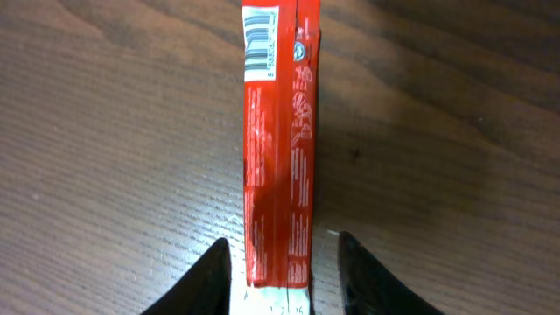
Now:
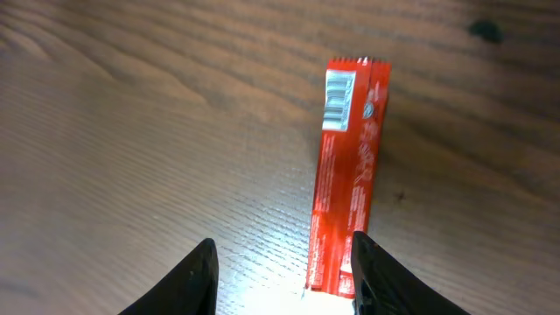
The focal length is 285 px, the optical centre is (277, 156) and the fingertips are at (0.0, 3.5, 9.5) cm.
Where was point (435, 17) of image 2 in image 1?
out of view
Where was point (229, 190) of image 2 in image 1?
[141, 155]
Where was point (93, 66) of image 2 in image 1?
out of view
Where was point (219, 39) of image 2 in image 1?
out of view
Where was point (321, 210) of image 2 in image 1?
[255, 184]
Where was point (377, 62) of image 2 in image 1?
out of view
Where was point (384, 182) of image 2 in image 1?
[334, 136]
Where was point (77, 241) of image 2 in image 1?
out of view
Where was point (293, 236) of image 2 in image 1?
[226, 209]
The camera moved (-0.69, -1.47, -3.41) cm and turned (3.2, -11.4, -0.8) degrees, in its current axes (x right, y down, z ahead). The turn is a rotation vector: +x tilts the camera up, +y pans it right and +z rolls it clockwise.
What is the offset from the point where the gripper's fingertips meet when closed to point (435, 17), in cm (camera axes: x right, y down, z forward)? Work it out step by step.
In image 1: out of view, so can't triangulate
Depth by eye ~ 14.5 cm
Right of the camera = (x - centre x) * depth / focal length = (435 - 277) * 14.5 / 285 = 8.0 cm
Down from the camera = (y - centre y) * depth / focal length = (17 - 156) * 14.5 / 285 = -7.1 cm
From the fingertips = (right, down, depth) - fingertips = (8.0, -7.1, 14.5) - (0.0, 3.5, 9.5) = (8.0, -10.6, 5.0) cm
Would closing now pinch that exact spot? no
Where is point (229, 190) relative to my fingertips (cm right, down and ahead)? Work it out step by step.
In image 1: (141, 155)
Lens distortion: small
Corrected for the turn = (141, 155) rotated by (-3.2, 11.4, 0.8) degrees = (205, 169)
Disparity in x = 205 - 229 = -24 px
Pixels from centre = 205 - 277 = -72 px
Depth = (focal length * move right - pixels from centre * move ahead) / disparity = (285 * (-0.69) - (-72) * (-3.41)) / (-24) = (-196.65 - 245.52) / (-24) = -442.17 / (-24) = 18.4 cm
Right of the camera = (x - centre x) * depth / focal length = (229 - 277) * 18.4 / 285 = -3.1 cm
Down from the camera = (y - centre y) * depth / focal length = (190 - 156) * 18.4 / 285 = 2.2 cm
From the fingertips = (right, down, depth) - fingertips = (-3.1, 2.2, 18.4) - (0.0, 3.5, 9.5) = (-3.1, -1.3, 8.9) cm
Would closing now pinch that exact spot? no
